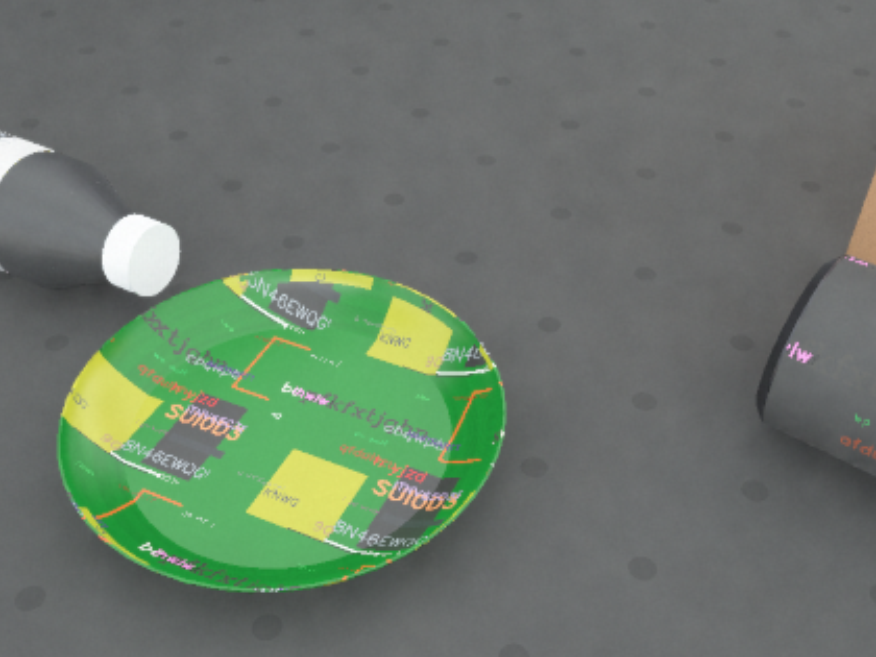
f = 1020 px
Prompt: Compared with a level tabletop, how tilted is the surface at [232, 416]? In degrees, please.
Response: 0

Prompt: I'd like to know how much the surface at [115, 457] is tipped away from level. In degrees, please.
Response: 28

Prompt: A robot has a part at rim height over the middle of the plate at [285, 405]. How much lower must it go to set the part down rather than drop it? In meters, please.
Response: 0.015

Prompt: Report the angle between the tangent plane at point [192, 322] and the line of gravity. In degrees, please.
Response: 53

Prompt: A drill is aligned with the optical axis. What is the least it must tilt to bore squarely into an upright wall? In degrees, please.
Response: 42

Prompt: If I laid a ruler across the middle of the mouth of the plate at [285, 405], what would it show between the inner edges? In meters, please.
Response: 0.155

